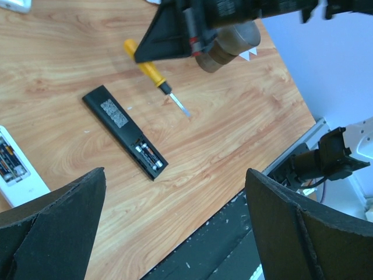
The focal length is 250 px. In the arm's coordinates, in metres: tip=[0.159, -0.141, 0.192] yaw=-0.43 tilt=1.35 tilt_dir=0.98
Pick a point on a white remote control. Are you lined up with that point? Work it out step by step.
White remote control: pixel (7, 162)
Where the gripper would land if lowered vertically: (81, 210)
Gap right in the image ~ -0.084 m
Gap up in the image ~ 0.037 m
Image right, in the arm's axes = (cos(yaw), sin(yaw)) = (cos(-0.43), sin(-0.43)) = (0.909, -0.417)
Image up, in the arm's axes = (-sin(yaw), cos(yaw)) = (0.417, 0.909)
Move = gap right * image right + gap up * image up = -0.084 * (0.909, -0.417) + 0.037 * (0.417, 0.909) = (-0.061, 0.069) m
New position = tip + move = (0.159, -0.141) + (-0.061, 0.069) = (0.098, -0.072) m
Length of the move = sqrt((-0.061)**2 + 0.069**2) = 0.092 m
Lined up (within 0.02 m)? 0.092 >= 0.02, so no
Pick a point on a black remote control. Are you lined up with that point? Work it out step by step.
Black remote control: pixel (123, 131)
Where the gripper would land if lowered vertically: (81, 210)
Gap right in the image ~ 0.038 m
Gap up in the image ~ 0.109 m
Image right, in the arm's axes = (cos(yaw), sin(yaw)) = (cos(-0.43), sin(-0.43)) = (0.909, -0.417)
Image up, in the arm's axes = (-sin(yaw), cos(yaw)) = (0.417, 0.909)
Move = gap right * image right + gap up * image up = 0.038 * (0.909, -0.417) + 0.109 * (0.417, 0.909) = (0.080, 0.083) m
New position = tip + move = (0.159, -0.141) + (0.080, 0.083) = (0.239, -0.058) m
Length of the move = sqrt(0.080**2 + 0.083**2) = 0.115 m
Lined up (within 0.02 m)? 0.115 >= 0.02, so no
